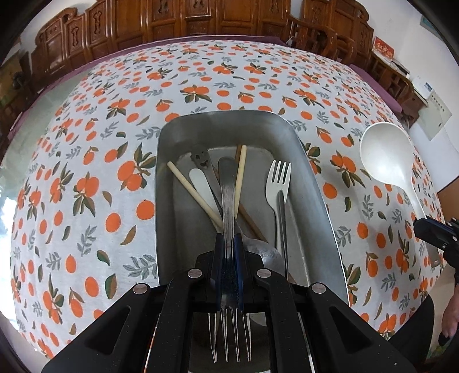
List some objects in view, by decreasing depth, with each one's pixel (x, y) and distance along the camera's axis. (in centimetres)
1. white fork: [278, 179], 17.0 cm
2. wooden chopstick: [258, 233], 15.8 cm
3. gray metal tray: [184, 231], 15.5 cm
4. wooden chopstick: [217, 219], 14.1 cm
5. metal spoon: [272, 260], 12.6 cm
6. metal spoon: [272, 260], 12.6 cm

